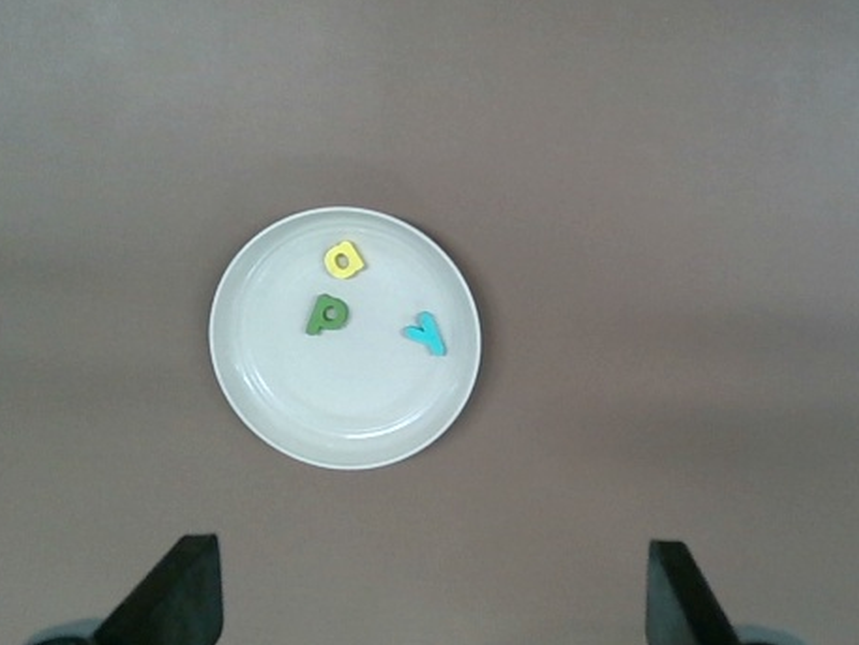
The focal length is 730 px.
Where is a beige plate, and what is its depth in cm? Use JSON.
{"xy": [334, 402], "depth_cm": 56.1}
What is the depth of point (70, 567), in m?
0.595
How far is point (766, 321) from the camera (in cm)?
55.1
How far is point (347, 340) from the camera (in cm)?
55.1
